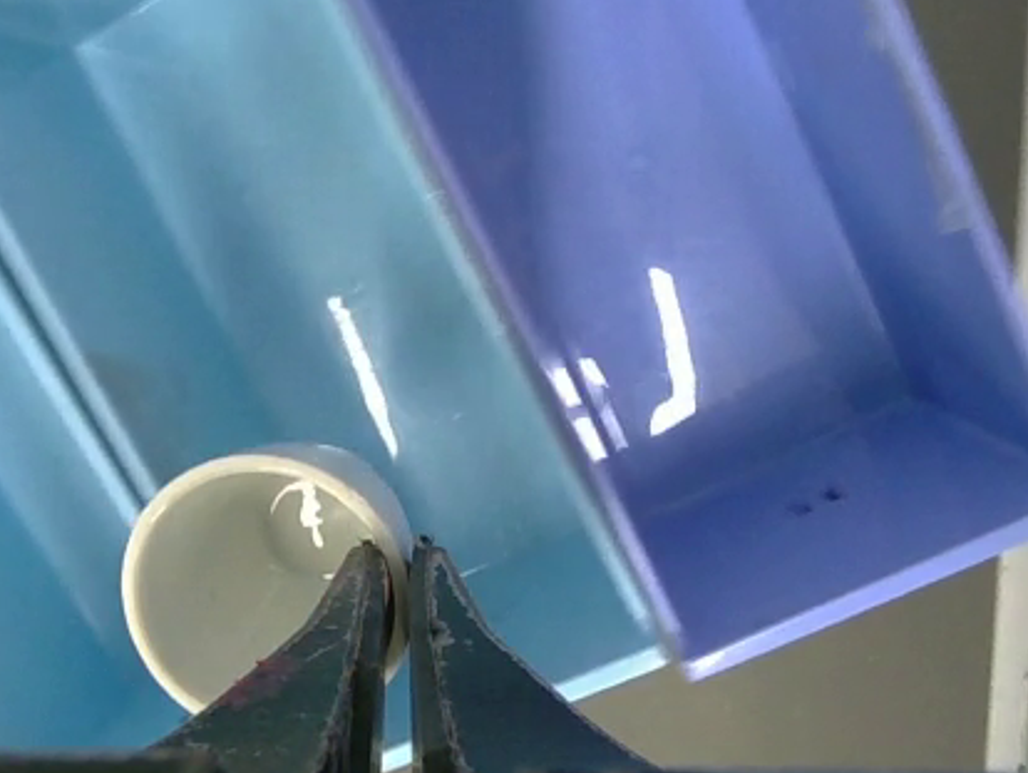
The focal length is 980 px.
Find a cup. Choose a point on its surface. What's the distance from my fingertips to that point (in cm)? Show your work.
Where the fingertips would meet: at (402, 568), depth ≈ 14.9 cm
Cup: at (242, 540), depth ≈ 16.1 cm
Forward = object depth - fingertip depth = 16.1 - 14.9 = 1.2 cm
Right of the fingertips ≈ -2.7 cm
Down from the fingertips ≈ -0.3 cm
Straight-line distance = sqrt(forward^2 + right^2 + down^2) = sqrt(1.2^2 + (-2.7)^2 + (-0.3)^2) = 3.0 cm
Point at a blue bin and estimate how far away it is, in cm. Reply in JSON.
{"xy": [639, 36], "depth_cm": 21.5}
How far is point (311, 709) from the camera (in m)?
0.09
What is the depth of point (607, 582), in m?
0.20
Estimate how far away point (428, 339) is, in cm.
23.6
